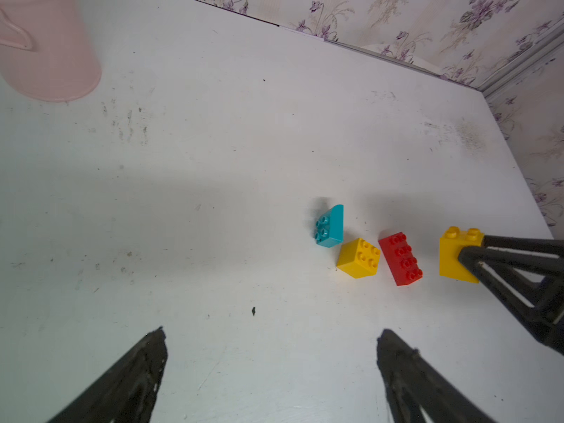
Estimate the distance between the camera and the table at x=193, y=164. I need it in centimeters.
29.0 cm

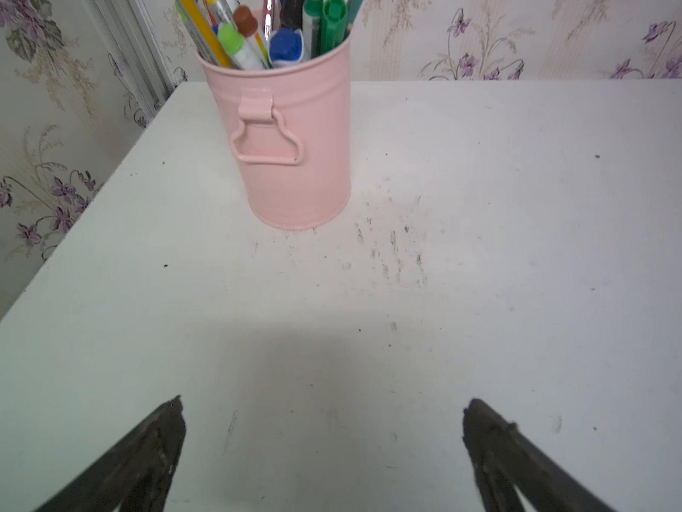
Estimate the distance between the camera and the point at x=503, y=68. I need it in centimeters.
37.6 cm

